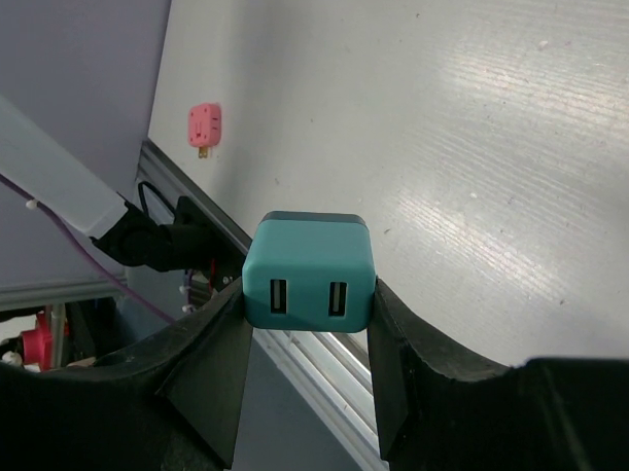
Where along the depth axis is the teal USB charger plug at x=309, y=270, counting from the camera (metres)? Number only. -> 0.121
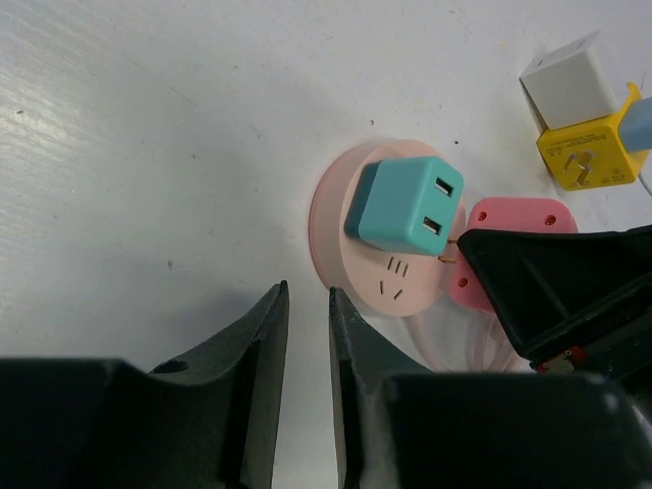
Where along the depth axis is the plug at x=515, y=219, counting from the camera (metres)? Number only. -> 0.210
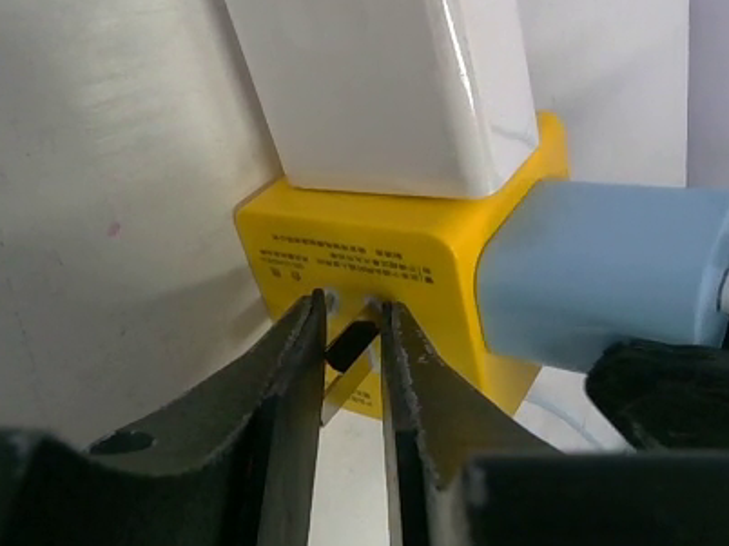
Where along the depth axis is the white charger at x=374, y=35, counting from the camera (metres)? Number only. -> 0.130
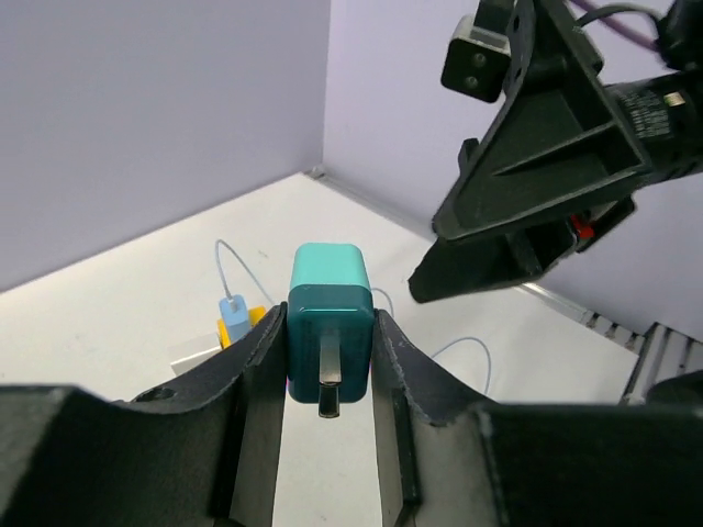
Where along the depth axis is point x=677, y=388, counting from the camera (metres)? Number only. -> 0.397
